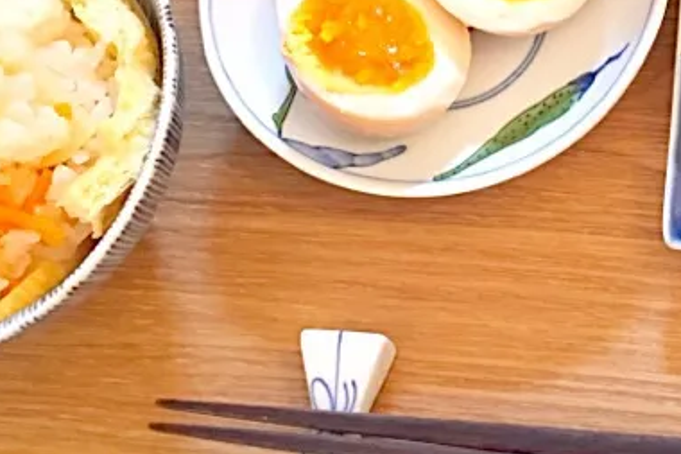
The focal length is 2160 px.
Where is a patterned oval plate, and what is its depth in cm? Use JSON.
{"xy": [500, 76], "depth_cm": 47.3}
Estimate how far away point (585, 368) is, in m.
0.44
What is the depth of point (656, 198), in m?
0.45
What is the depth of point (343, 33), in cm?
46.1
